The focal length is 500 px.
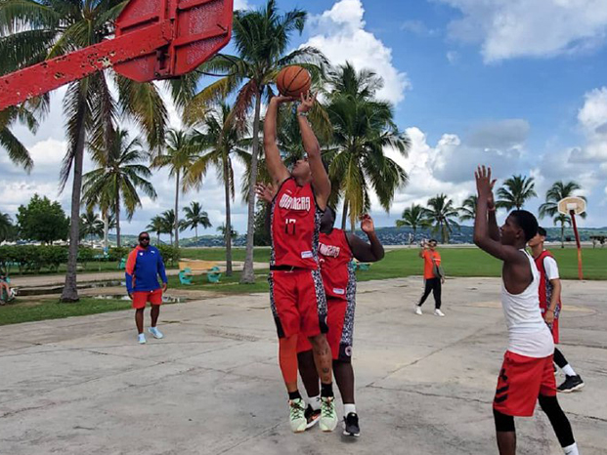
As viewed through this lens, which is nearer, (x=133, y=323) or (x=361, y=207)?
(x=133, y=323)

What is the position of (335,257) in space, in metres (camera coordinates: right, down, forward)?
(0.28, 0.26, 4.41)

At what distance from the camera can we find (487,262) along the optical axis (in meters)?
37.8

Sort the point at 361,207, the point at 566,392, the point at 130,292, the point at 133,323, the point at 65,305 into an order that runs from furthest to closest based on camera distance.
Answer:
the point at 361,207 → the point at 65,305 → the point at 133,323 → the point at 130,292 → the point at 566,392

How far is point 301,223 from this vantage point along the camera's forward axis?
3.91 m

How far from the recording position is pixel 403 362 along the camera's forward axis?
6.47m

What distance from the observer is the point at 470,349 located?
7385mm

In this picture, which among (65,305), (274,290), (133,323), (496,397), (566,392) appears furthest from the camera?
(65,305)

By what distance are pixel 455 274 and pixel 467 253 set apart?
29647mm

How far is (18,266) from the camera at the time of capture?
29.8 meters

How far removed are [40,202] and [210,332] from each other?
52.9 m

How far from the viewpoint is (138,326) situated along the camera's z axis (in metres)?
8.20

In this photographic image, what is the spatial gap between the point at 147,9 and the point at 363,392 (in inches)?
192

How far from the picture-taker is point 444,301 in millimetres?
13948

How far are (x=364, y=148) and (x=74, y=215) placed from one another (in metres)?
15.8

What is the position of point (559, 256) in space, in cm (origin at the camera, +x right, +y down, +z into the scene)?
(2343, 264, 4526)

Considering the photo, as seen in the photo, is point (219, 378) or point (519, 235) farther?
point (219, 378)

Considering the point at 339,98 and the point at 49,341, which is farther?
the point at 339,98

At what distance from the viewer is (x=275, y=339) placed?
822 cm

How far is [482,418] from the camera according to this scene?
434 cm

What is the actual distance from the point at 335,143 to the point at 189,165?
7.75 meters

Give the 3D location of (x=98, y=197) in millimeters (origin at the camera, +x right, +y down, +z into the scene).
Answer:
(-15921, -2316, 39439)

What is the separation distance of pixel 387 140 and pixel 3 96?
23.8 meters
